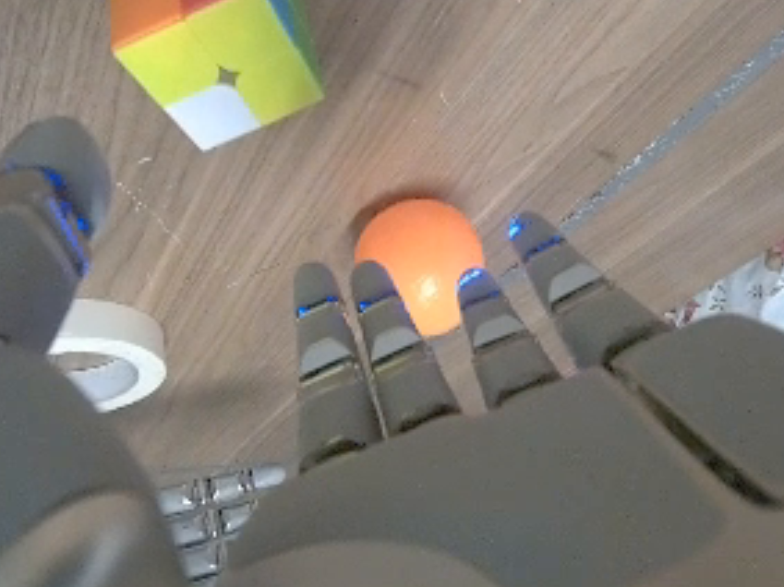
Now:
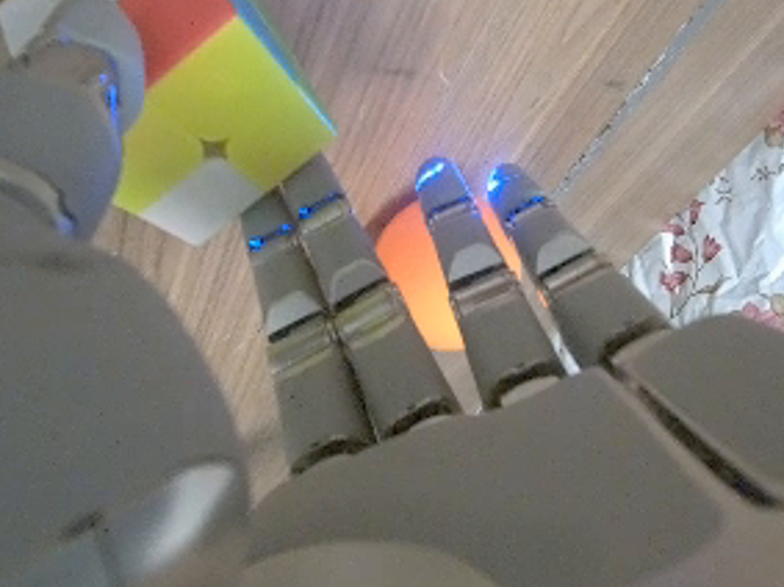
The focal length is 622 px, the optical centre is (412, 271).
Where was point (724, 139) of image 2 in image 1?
[722, 246]
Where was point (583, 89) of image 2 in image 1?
[574, 150]
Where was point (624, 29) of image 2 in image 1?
[616, 106]
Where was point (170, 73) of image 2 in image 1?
[199, 12]
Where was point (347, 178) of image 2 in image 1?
[350, 160]
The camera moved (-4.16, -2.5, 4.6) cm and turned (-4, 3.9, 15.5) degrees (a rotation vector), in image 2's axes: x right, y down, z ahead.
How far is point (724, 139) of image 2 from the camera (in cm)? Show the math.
In image 1: (722, 246)
Lens distortion: small, but non-square pixels can throw off triangulation
Depth by eye ~ 51.7 cm
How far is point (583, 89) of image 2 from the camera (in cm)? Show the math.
In image 1: (574, 150)
Lens distortion: small, but non-square pixels can throw off triangulation
Depth by eye ~ 32.2 cm
